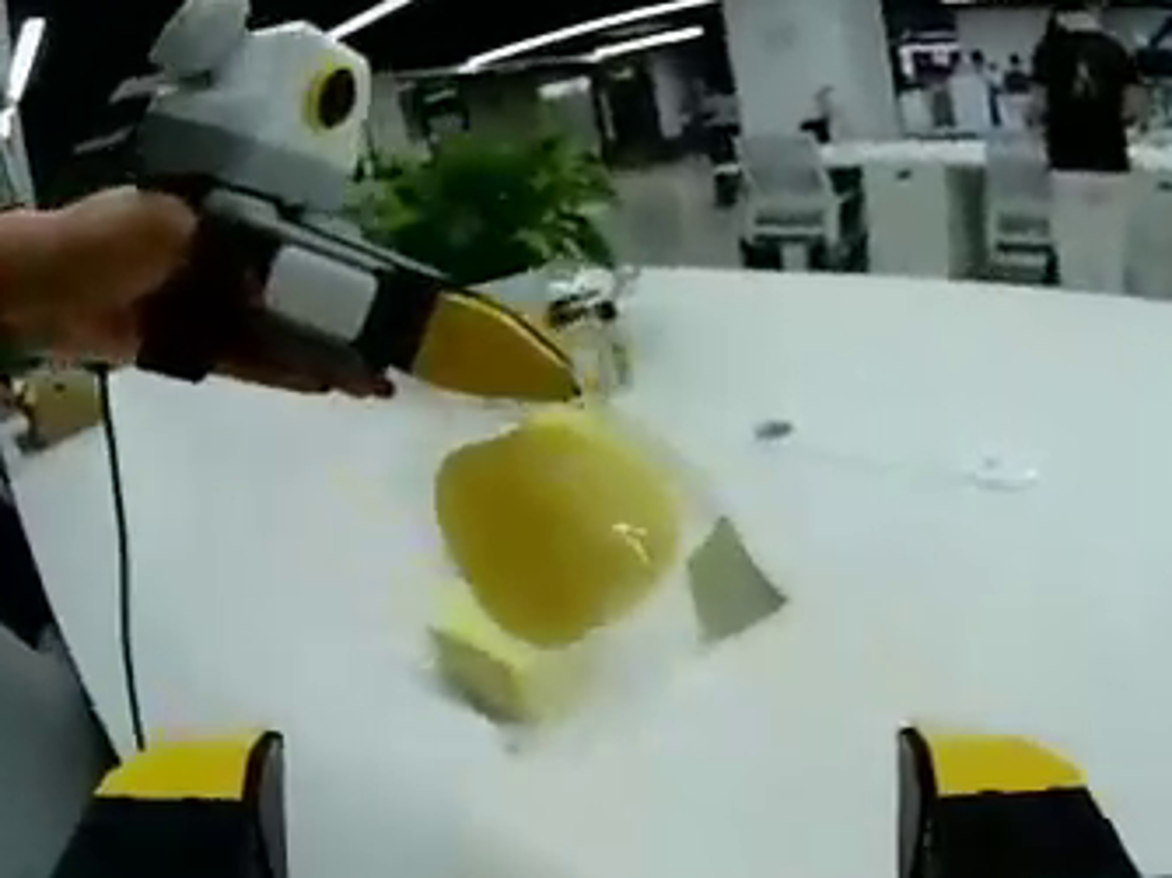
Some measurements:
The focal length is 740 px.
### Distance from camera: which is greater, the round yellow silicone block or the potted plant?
the potted plant

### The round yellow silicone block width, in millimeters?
73mm

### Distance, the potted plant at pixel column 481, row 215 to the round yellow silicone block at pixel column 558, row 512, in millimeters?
721mm

